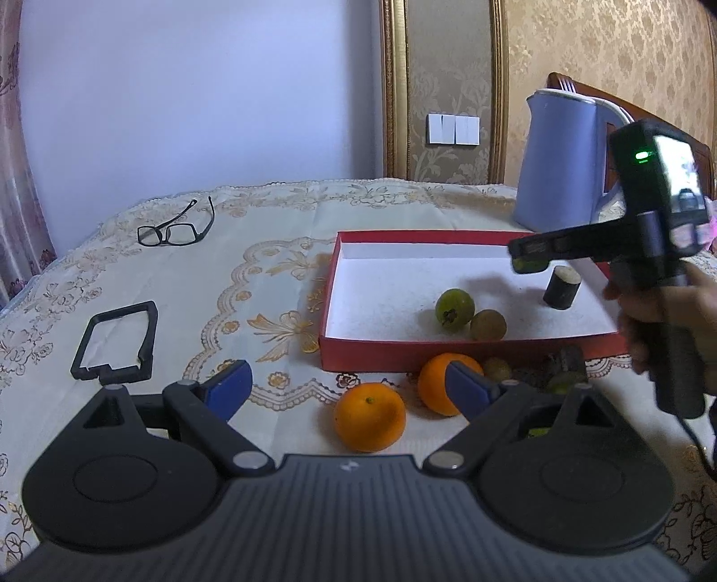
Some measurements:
more remote of the brownish fruit at (x=488, y=325) and the point at (x=583, y=273):
the point at (x=583, y=273)
3D distance between the dark cylinder at (x=560, y=288) and the green fruit at (x=453, y=303):
12.7 centimetres
the point at (x=175, y=76)/the dark cylinder at (x=560, y=288) farther from lens:
the point at (x=175, y=76)
depth to the green fruit at (x=453, y=303):
26.3 centimetres
larger camera distance the point at (x=596, y=357) or the point at (x=593, y=221):
the point at (x=593, y=221)
the point at (x=360, y=280) ↔ the brownish fruit at (x=488, y=325) distance:
14.8 centimetres
